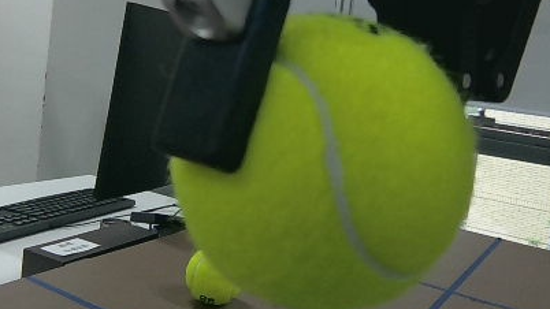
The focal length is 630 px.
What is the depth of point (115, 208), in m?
1.382
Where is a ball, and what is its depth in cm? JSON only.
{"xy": [346, 196], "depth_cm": 12.2}
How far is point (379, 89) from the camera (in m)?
0.127
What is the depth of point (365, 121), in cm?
12.4
